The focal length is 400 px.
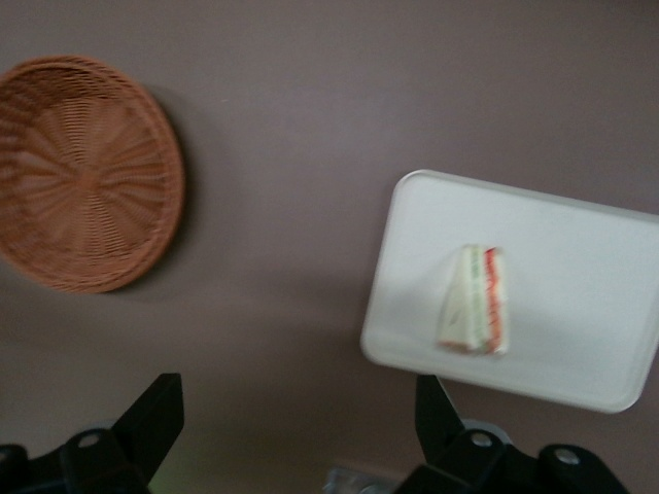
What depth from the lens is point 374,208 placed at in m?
0.527

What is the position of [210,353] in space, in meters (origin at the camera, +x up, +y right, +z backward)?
(-0.146, -0.175, -0.573)

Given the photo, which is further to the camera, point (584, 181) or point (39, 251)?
point (39, 251)

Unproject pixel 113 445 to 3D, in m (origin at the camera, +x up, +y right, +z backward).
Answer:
(-0.050, -0.057, -0.103)

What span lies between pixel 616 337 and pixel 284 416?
46.7 centimetres

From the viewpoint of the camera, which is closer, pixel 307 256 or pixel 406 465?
pixel 307 256

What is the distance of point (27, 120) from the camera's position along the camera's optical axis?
1.719 ft

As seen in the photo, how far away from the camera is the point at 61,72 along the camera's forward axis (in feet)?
1.590

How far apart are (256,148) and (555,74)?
15.10 inches

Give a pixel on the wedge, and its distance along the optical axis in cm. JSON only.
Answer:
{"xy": [473, 302], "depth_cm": 49.6}

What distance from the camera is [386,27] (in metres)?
0.492

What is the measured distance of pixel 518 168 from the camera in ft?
1.659

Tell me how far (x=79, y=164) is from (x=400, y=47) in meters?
0.445

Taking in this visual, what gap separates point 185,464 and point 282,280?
32.8 cm

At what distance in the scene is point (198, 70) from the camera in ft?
1.689

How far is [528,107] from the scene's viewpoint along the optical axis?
494 millimetres

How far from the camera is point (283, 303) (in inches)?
21.83

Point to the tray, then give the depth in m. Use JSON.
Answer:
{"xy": [587, 248], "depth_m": 0.513}

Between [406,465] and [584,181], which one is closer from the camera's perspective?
[584,181]
